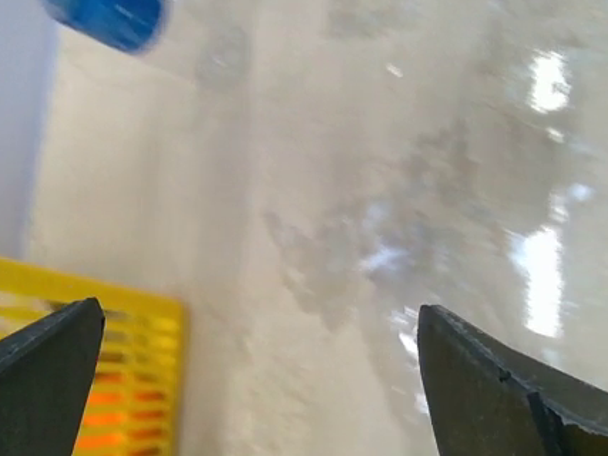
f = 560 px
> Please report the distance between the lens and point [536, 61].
around 353 mm
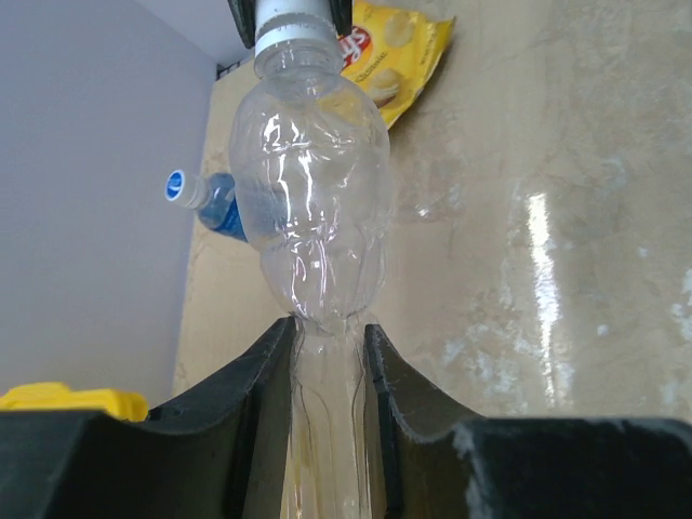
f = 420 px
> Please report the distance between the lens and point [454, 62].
around 492 mm
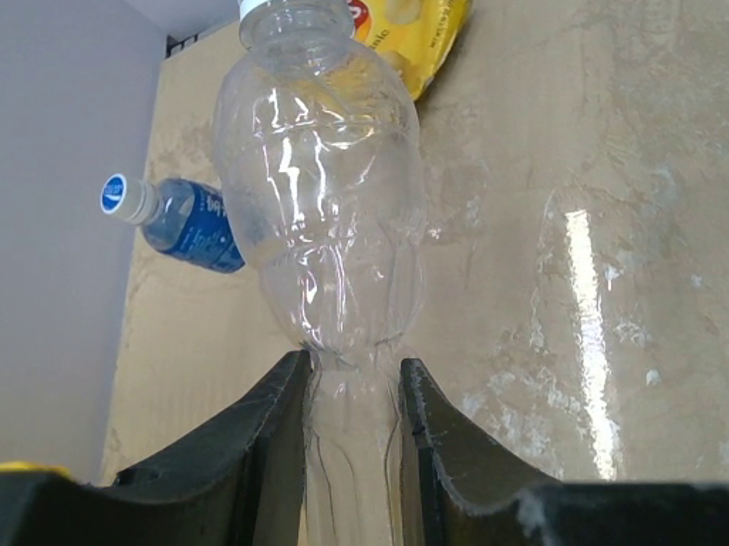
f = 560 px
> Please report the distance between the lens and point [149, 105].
around 813 mm
